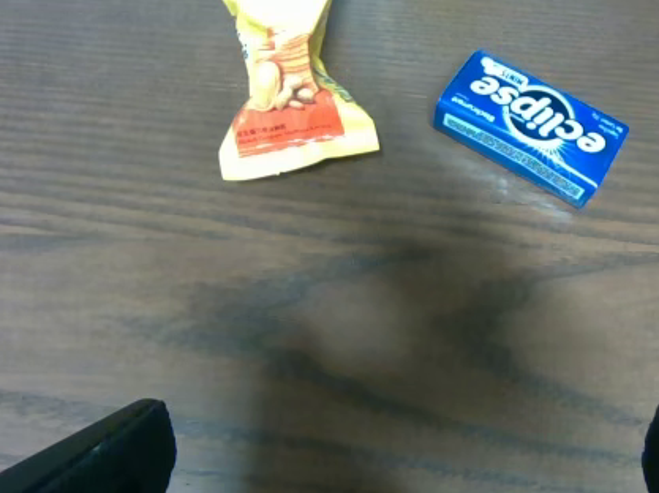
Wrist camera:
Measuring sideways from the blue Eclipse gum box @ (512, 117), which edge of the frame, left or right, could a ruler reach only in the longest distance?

left

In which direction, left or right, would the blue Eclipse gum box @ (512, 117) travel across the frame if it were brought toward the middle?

left

